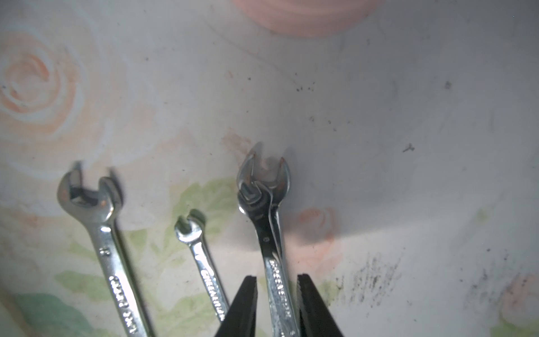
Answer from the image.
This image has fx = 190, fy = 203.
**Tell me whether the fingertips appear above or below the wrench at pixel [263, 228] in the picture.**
Below.

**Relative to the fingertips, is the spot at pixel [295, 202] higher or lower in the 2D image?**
Higher.

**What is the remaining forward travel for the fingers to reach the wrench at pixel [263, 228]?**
About 1.6 centimetres.

